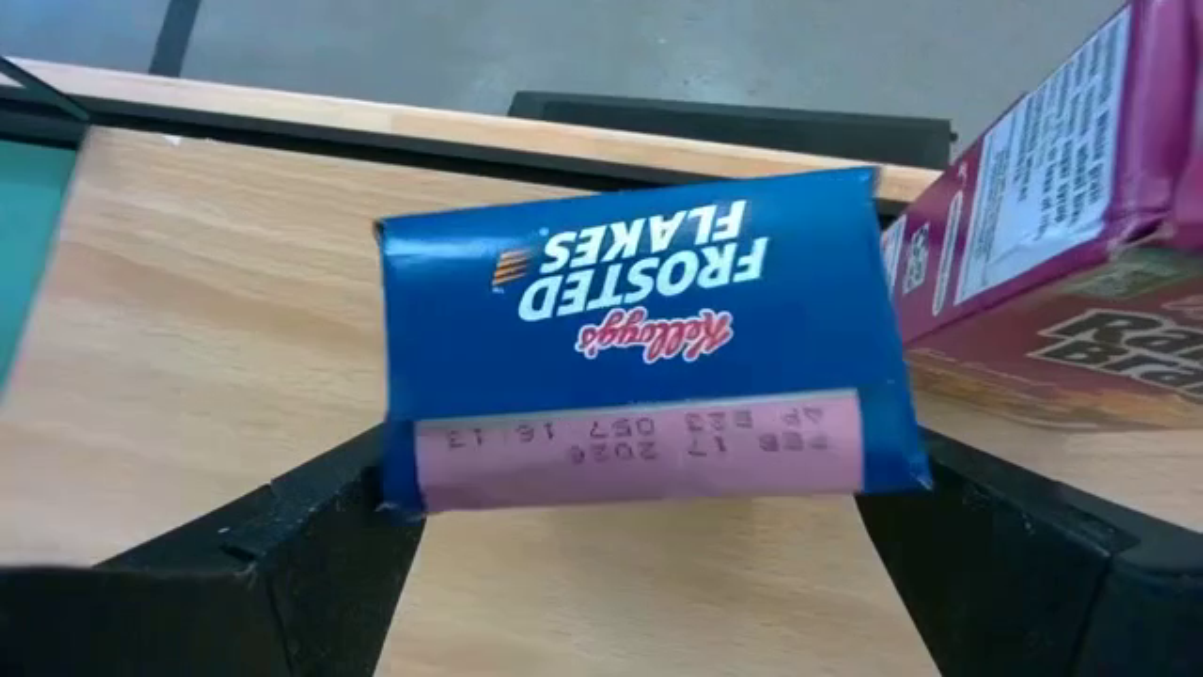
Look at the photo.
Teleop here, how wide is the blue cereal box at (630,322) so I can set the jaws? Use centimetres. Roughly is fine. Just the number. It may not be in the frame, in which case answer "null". 4
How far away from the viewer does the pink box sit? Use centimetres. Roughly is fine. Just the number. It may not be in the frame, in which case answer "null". 9
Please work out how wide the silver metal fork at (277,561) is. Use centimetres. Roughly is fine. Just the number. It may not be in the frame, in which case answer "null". null
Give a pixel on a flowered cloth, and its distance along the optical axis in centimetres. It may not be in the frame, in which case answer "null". null
